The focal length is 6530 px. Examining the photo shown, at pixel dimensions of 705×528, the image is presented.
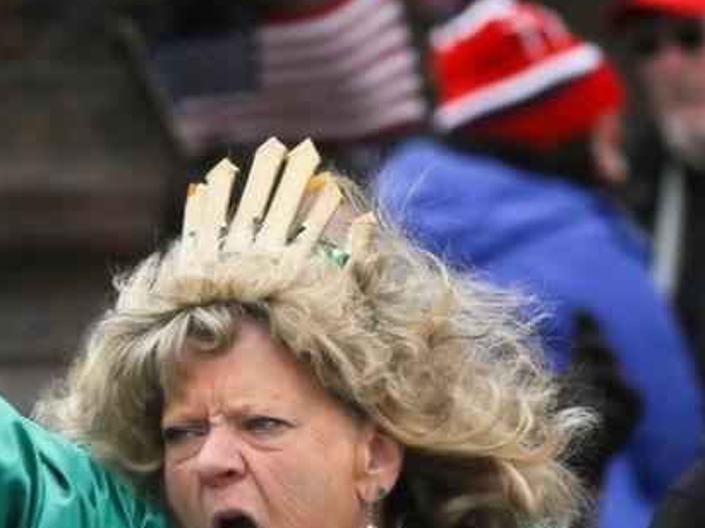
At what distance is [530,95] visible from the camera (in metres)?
13.6

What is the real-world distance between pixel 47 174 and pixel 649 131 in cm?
301

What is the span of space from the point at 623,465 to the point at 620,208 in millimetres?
1250

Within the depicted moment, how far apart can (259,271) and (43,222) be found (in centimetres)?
624

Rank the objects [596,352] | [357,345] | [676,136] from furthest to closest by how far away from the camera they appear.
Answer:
1. [676,136]
2. [596,352]
3. [357,345]

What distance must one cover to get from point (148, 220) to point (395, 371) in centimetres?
620

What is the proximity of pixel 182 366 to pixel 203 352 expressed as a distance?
3cm

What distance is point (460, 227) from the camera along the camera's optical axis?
493 inches

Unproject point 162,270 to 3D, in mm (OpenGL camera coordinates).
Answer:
(-238, -8, -8169)

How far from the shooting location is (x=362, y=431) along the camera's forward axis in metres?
8.13

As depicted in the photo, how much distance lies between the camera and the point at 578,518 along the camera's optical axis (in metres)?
9.05

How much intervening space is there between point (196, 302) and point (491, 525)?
0.51 meters

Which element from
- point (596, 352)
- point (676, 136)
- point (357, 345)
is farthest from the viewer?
point (676, 136)

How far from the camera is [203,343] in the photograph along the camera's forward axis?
7.98 meters

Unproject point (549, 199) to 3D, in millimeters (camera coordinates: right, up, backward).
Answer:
(393, 128, -13017)

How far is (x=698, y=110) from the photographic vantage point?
15212 mm

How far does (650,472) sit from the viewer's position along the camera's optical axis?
509 inches

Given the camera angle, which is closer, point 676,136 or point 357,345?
point 357,345

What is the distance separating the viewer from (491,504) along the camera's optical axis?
8254 millimetres

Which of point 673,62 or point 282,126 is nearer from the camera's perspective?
point 282,126

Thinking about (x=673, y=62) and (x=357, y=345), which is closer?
(x=357, y=345)

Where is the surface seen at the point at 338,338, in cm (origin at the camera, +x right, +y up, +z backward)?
(-2, -9, -800)

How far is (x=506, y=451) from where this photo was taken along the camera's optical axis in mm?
8262
